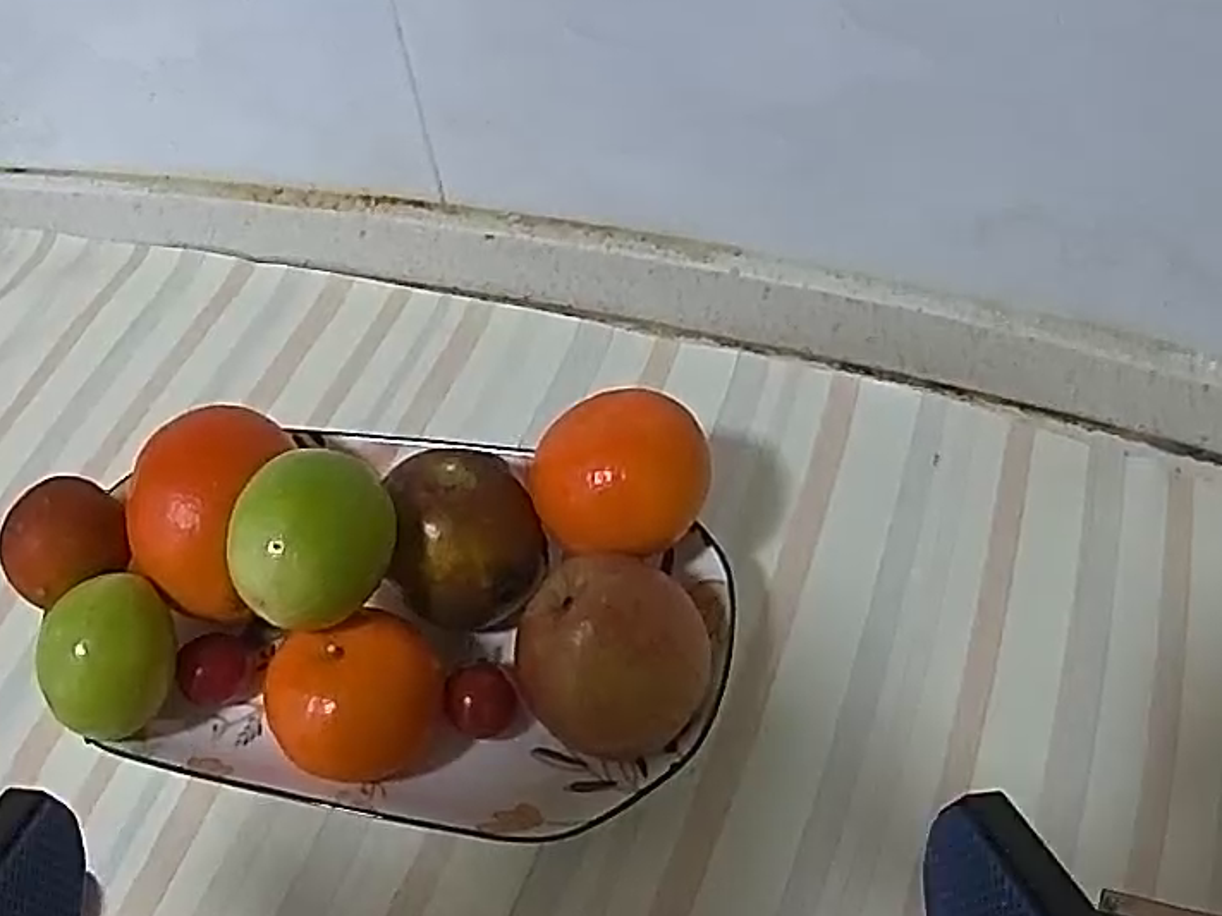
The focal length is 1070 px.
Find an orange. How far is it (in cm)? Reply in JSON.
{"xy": [616, 478], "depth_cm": 36.4}
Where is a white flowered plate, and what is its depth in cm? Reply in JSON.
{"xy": [502, 789], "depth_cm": 36.7}
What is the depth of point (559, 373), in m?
0.495
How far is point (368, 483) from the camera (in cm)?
35.7
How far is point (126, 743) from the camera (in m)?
0.381
